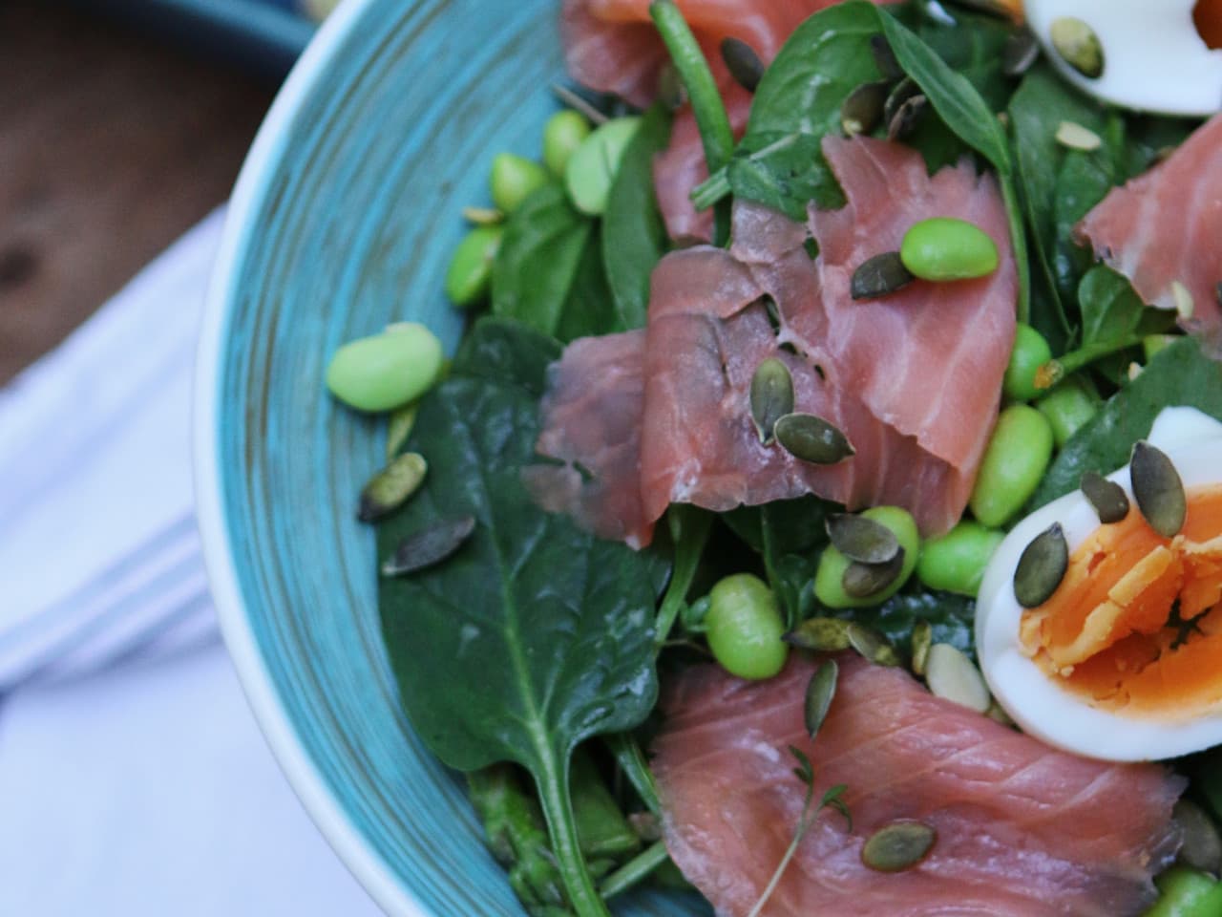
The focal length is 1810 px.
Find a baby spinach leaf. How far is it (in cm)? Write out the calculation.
Location: (634, 223)
Opposite edges: (622, 328), (651, 108)
Size in pixels = sqrt((651 - 622)^2 + (328 - 108)^2) = 222 px
True size ≈ 3.4 cm
Distance from the camera = focal length * true size / size in pixels = 1810 * 3.4 / 222 = 27.7 cm
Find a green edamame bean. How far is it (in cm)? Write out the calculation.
Location: (1011, 465)
Opposite edges: (986, 524), (1034, 409)
Size in pixels = sqrt((1034 - 986)^2 + (524 - 409)^2) = 125 px
True size ≈ 1.8 cm
Distance from the camera = focal length * true size / size in pixels = 1810 * 1.8 / 125 = 26.1 cm
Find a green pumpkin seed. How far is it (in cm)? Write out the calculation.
Location: (1157, 489)
Opposite edges: (1140, 440), (1174, 536)
Size in pixels = sqrt((1174 - 1140)^2 + (536 - 440)^2) = 102 px
True size ≈ 1.4 cm
Distance from the camera = focal length * true size / size in pixels = 1810 * 1.4 / 102 = 24.8 cm
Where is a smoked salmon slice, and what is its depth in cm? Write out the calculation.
Location: (825, 350)
Opposite edges: (528, 479), (1012, 269)
Size in pixels = sqrt((1012 - 528)^2 + (479 - 269)^2) = 528 px
True size ≈ 7.6 cm
Distance from the camera = focal length * true size / size in pixels = 1810 * 7.6 / 528 = 26.1 cm
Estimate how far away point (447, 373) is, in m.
0.290
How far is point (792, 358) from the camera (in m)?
0.260
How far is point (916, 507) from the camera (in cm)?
26.4
